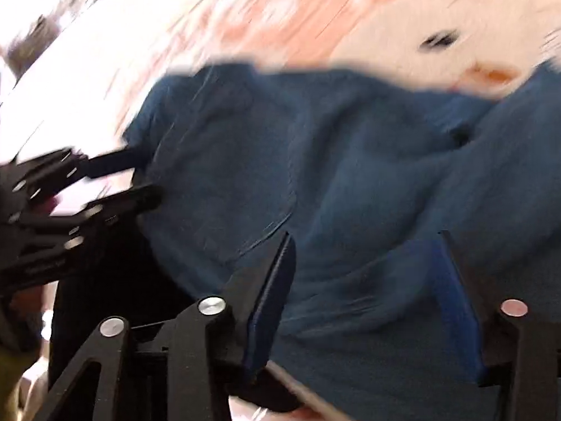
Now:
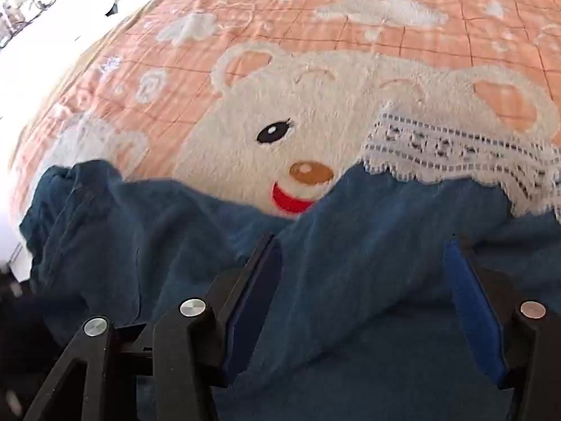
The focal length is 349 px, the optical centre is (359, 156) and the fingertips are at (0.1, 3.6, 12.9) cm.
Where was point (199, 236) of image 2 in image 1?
[385, 117]
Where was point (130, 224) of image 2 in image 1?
[288, 111]
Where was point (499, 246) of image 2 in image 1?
out of view
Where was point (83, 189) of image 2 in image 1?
[218, 83]
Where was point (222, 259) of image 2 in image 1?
[416, 139]
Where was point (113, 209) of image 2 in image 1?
[256, 103]
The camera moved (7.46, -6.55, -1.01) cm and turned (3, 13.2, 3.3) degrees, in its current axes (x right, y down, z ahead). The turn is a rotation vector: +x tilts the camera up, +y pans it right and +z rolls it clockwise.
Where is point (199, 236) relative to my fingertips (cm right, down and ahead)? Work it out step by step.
In image 1: (385, 117)
Lens distortion: too large to triangulate
Estimated depth ≈ 22.1 cm
Right of the camera ≈ -11.2 cm
Down from the camera ≈ 5.6 cm
From the fingertips = (right, down, depth) − fingertips = (-11.2, 5.6, 22.1) − (0.1, 3.6, 12.9) = (-11.3, 2.0, 9.2) cm
Is that point where the fingertips would close? no
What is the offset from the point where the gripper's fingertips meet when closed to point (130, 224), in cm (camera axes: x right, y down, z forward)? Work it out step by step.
In image 1: (288, 111)
Lens distortion: too large to triangulate
Estimated depth ≈ 21.9 cm
Right of the camera ≈ -17.4 cm
Down from the camera ≈ 5.2 cm
From the fingertips = (right, down, depth) − fingertips = (-17.4, 5.2, 21.9) − (0.1, 3.6, 12.9) = (-17.5, 1.6, 9.0) cm
Is that point where the fingertips would close? no
